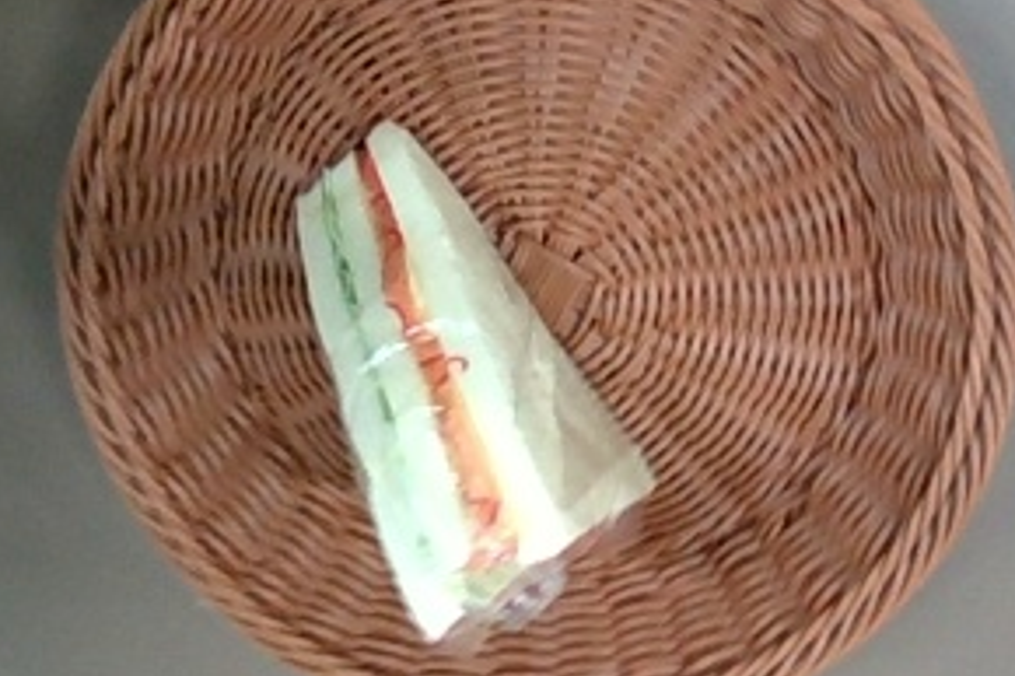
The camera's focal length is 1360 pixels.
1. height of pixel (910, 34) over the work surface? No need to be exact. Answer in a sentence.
It's 0.05 m up.
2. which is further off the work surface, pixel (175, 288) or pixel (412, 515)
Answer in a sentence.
It's pixel (412, 515).
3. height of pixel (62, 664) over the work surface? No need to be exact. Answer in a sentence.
Its height is 0.00 m.
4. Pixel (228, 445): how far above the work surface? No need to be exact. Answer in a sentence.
Its height is 0.02 m.
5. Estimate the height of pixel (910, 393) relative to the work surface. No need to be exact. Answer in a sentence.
Its height is 0.02 m.
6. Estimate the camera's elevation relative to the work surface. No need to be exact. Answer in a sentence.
The camera is at 0.43 m.
